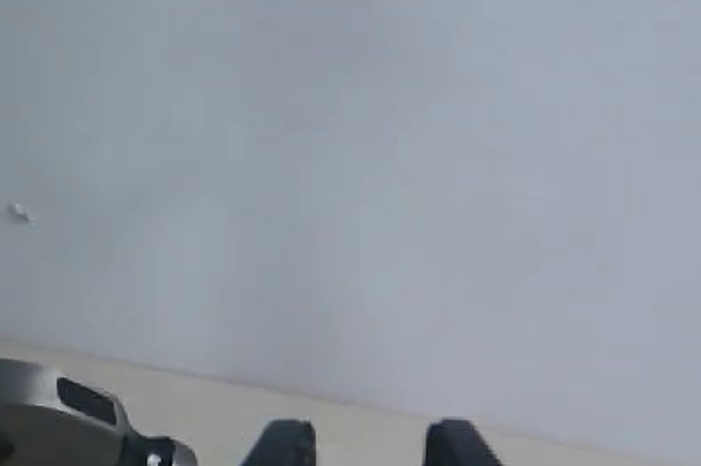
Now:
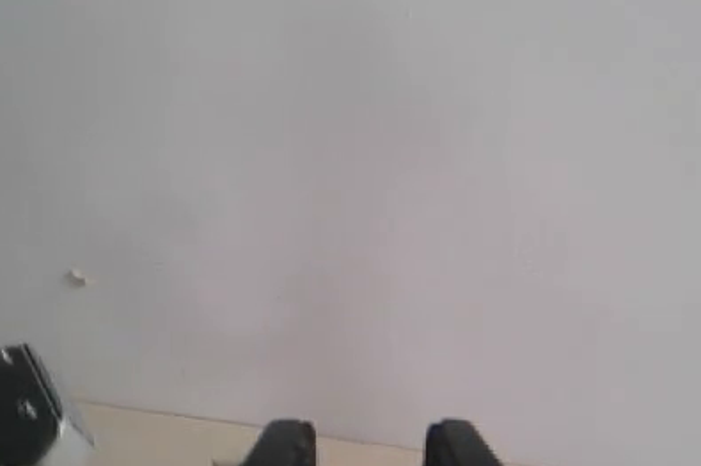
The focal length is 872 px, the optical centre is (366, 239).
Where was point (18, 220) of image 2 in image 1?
out of view
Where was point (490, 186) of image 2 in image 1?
[475, 139]
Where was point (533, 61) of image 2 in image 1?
[529, 3]
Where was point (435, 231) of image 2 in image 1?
[413, 184]
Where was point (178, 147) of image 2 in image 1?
[134, 80]
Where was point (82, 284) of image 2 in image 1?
[24, 220]
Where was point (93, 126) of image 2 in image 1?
[40, 52]
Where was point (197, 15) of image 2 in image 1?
out of view
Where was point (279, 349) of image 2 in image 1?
[241, 301]
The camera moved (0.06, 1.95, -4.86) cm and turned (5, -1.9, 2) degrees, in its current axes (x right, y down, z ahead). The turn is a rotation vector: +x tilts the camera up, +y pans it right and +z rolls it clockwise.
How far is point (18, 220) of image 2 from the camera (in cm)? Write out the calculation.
Match in image 1: out of view, so can't triangulate
Depth by eye ≈ 76.2 cm
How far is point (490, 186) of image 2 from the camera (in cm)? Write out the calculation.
Match in image 1: (475, 139)
Lens distortion: small
Without the rotation = (475, 139) rotated by (-5, 1.9, -2) degrees = (501, 211)
Shift in y = 211 - 186 = 25 px
Pixels from centre = 211 - 239 = -28 px
Depth = (focal length × move down - pixels from centre × move ahead) / shift = (872 × 1.95 - (-28) × (-4.86)) / 25 = (1700.4 - 136.08) / 25 = 1564.32 / 25 = 62.6 cm
